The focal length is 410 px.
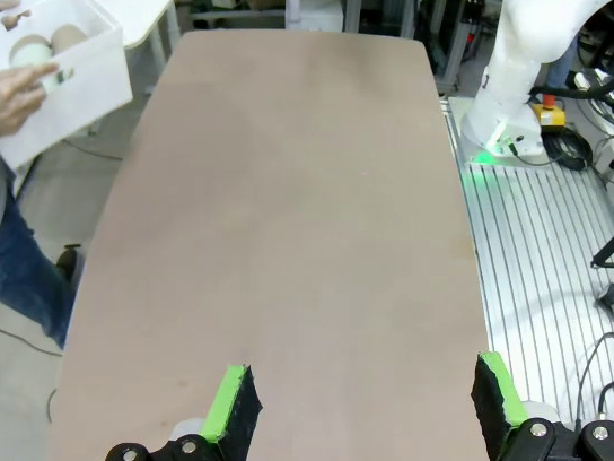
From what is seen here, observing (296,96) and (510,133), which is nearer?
(296,96)

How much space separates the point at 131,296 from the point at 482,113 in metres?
0.82

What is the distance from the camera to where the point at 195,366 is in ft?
1.63

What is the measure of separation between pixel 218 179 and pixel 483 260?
525 mm

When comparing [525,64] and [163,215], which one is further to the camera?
[525,64]

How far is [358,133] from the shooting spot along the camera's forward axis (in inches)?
29.02

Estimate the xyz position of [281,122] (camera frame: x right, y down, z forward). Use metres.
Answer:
(-0.048, -0.202, 0.750)

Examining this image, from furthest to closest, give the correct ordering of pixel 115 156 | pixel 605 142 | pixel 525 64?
pixel 115 156
pixel 605 142
pixel 525 64

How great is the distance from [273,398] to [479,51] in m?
2.61

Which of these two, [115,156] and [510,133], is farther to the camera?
[115,156]

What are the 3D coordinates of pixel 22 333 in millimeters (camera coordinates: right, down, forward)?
(-1257, 436, 1448)

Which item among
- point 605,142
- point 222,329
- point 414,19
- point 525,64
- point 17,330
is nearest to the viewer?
point 222,329

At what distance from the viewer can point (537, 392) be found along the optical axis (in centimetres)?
60.3

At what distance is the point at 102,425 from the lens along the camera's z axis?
445 mm

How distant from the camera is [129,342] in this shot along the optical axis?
0.51 metres

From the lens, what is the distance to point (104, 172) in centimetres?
195.3

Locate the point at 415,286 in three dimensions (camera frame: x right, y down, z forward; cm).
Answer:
(15.6, 7.9, 56.7)

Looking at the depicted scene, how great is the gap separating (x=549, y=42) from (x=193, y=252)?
2.348 ft

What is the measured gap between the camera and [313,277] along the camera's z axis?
57.2 centimetres

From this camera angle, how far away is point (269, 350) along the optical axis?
0.51m

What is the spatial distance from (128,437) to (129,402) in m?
0.05

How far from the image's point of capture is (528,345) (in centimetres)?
65.5

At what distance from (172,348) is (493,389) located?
1.576 feet
